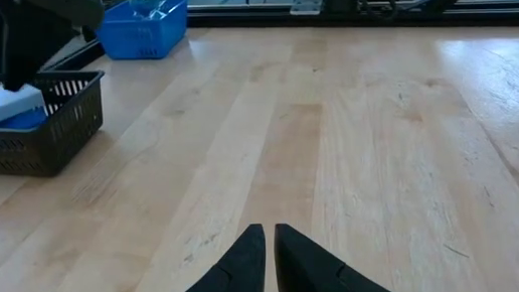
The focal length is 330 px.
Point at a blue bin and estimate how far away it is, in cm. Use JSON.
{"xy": [136, 38], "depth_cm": 46.0}
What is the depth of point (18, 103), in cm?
29.5
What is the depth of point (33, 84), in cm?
32.5
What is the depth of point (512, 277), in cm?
17.4
